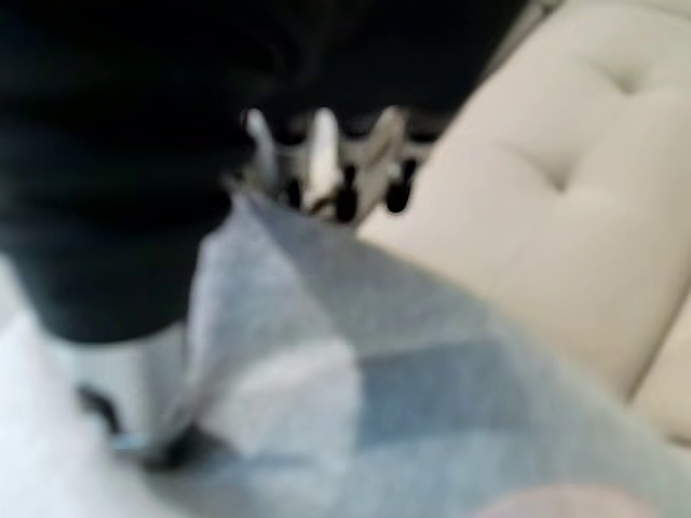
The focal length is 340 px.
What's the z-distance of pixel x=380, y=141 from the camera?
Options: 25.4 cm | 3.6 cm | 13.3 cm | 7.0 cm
13.3 cm
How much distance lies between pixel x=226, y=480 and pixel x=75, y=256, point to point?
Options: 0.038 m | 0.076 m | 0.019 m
0.076 m
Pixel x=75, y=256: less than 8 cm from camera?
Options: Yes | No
Yes
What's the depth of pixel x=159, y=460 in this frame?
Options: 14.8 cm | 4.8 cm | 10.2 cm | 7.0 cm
10.2 cm
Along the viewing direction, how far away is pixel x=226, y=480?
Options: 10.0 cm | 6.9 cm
10.0 cm
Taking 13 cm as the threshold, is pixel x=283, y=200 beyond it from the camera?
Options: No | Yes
Yes
